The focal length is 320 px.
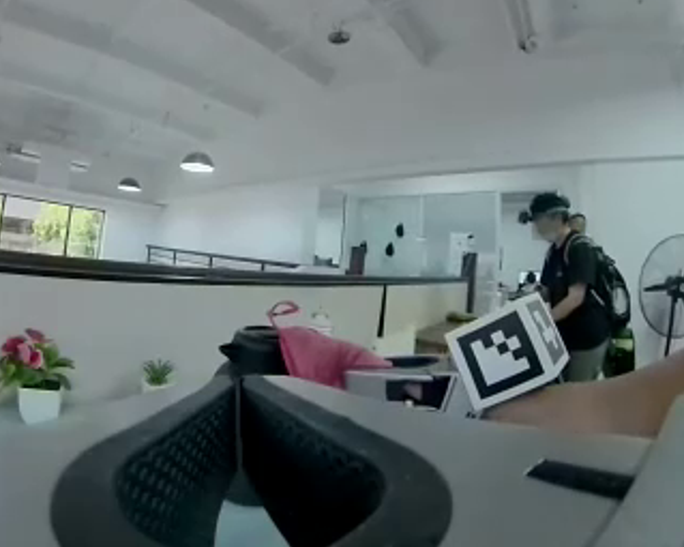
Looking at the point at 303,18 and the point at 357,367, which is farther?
the point at 303,18

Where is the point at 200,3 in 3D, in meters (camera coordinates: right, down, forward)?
(-1.234, -2.713, 2.328)

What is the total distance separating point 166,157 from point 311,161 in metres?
2.876

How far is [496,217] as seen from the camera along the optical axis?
492.4 cm

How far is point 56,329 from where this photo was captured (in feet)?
1.331

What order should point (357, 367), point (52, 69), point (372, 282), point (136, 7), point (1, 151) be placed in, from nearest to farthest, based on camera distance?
point (357, 367)
point (372, 282)
point (136, 7)
point (52, 69)
point (1, 151)

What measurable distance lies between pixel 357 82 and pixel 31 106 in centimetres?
508.1

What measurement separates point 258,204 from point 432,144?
2783mm

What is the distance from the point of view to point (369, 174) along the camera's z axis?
4131 millimetres

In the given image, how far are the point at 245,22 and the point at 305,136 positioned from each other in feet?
6.314

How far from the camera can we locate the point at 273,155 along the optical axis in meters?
4.802

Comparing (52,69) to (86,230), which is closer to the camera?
(52,69)

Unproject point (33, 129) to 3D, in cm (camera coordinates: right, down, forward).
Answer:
(-483.3, -223.7, 325.9)

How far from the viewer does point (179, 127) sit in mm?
4590

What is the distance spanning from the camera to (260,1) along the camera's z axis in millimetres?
2591

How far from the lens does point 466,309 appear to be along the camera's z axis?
118.92 inches

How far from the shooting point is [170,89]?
3.686m

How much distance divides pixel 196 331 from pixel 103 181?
5.503m

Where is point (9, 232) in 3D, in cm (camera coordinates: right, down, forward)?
(-495.6, -43.3, 319.8)

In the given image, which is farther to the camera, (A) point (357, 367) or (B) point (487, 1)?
(B) point (487, 1)

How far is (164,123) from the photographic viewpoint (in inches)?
169.48

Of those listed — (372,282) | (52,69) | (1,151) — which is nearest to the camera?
(372,282)

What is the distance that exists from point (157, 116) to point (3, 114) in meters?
2.616
